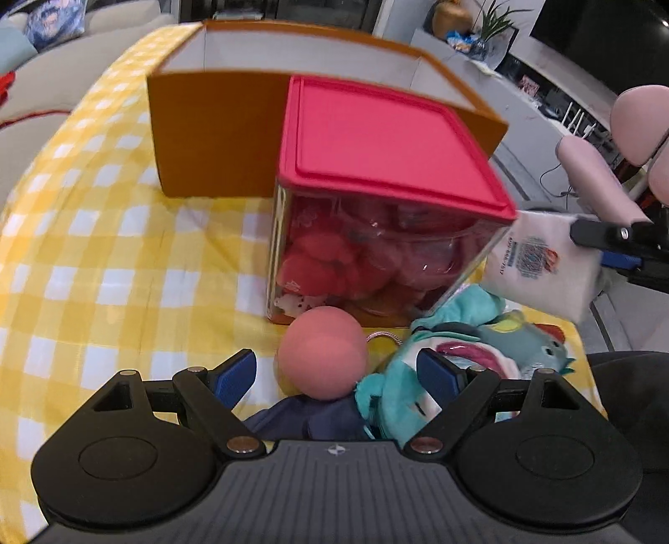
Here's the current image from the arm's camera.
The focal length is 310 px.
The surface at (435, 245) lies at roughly 0.150 meters from the camera.
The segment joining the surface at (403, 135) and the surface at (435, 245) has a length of 0.062 meters.
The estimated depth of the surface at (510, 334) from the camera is 0.194 meters.
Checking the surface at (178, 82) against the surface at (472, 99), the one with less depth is the surface at (178, 82).
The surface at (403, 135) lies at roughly 0.154 meters from the camera.
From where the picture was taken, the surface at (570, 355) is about 0.238 meters away.
